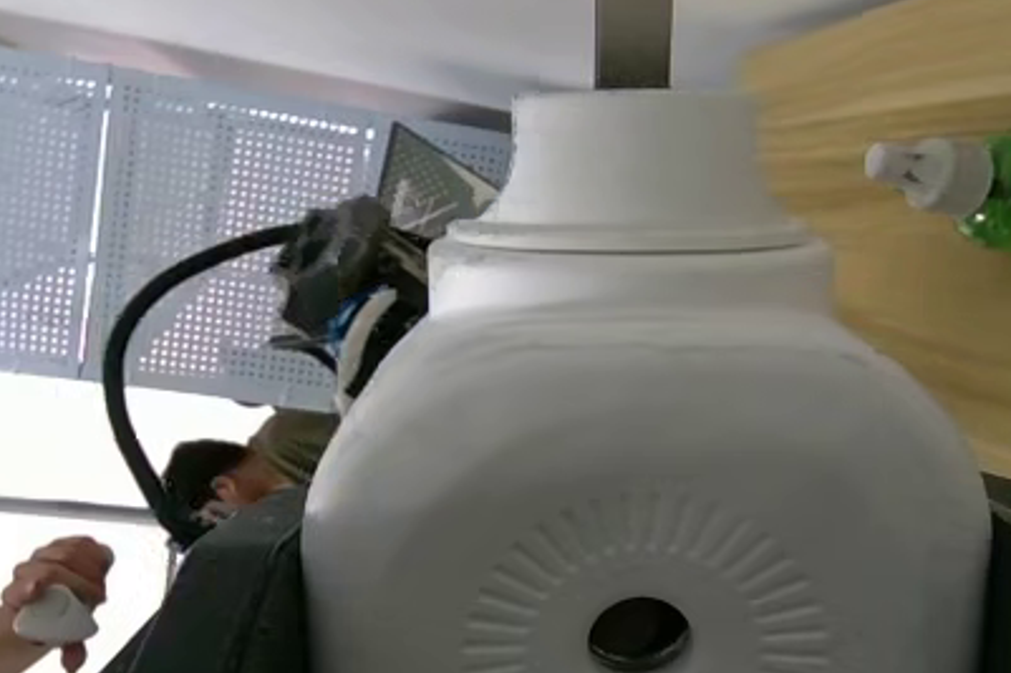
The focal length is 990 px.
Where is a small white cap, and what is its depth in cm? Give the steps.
Location: (946, 172)
Opposite edges: (871, 177), (992, 177)
Apparent size = 992 - 871 = 121 px
Actual size ≈ 4.2 cm
Depth = focal length · actual size / apparent size = 990 · 4.2 / 121 = 34.4 cm
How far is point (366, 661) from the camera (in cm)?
7.8
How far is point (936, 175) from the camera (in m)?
0.355
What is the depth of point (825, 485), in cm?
7.4
